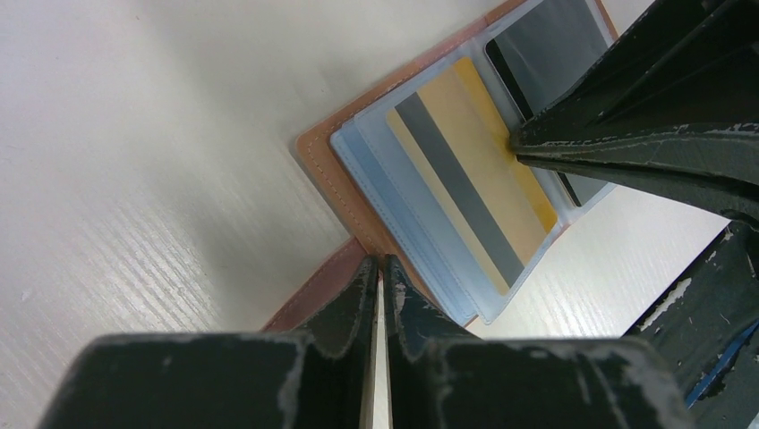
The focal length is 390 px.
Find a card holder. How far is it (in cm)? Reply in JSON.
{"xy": [412, 187], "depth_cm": 14.2}
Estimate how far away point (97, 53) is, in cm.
11.9
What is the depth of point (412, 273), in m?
0.153
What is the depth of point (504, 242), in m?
0.159
